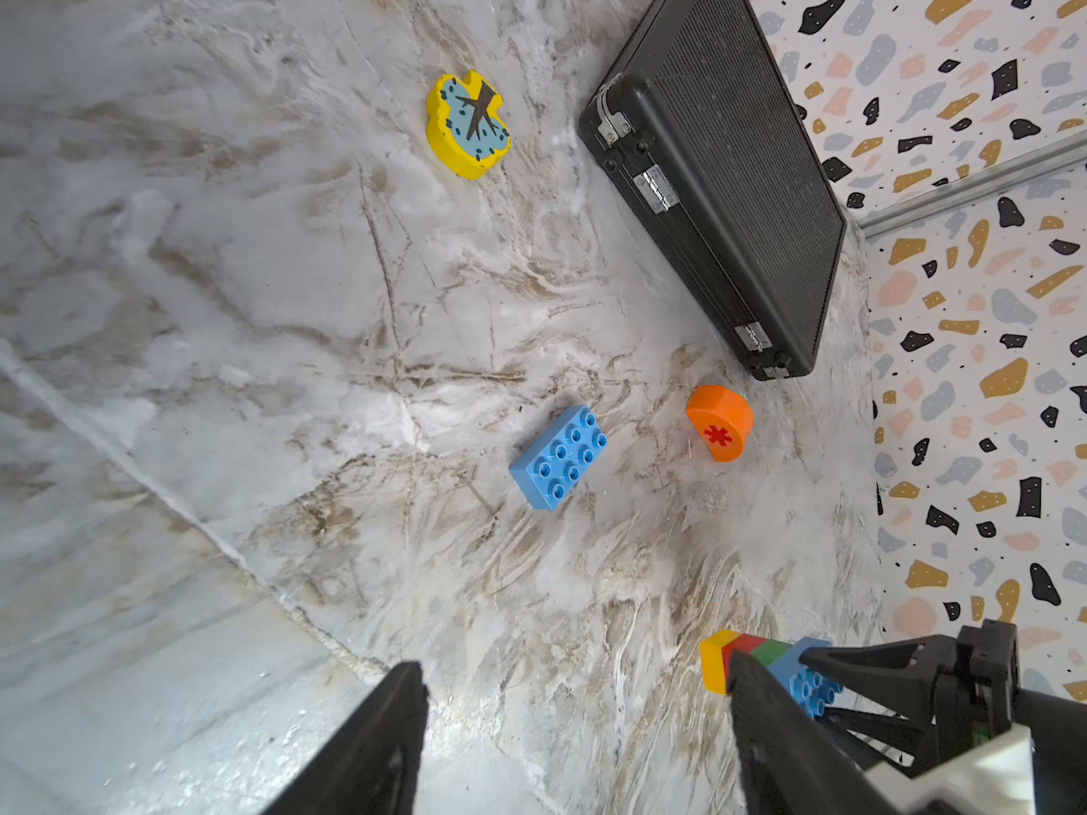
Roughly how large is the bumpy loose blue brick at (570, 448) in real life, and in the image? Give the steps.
True size ~ 6.5 cm
Edge pixels: (525, 496), (597, 421)
Size in the image = sqrt((597 - 525)**2 + (496 - 421)**2) = 104 px
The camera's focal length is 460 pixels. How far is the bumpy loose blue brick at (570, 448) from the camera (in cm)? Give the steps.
Depth = focal length * true size / size in the image = 460 * 6.5 / 104 = 28.8 cm
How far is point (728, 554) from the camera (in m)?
0.435
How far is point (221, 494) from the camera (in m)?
0.193
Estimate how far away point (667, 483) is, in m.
0.387
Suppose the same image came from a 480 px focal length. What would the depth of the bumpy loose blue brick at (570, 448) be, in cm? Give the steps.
Depth = focal length * true size / size in the image = 480 * 6.5 / 104 = 30.0 cm
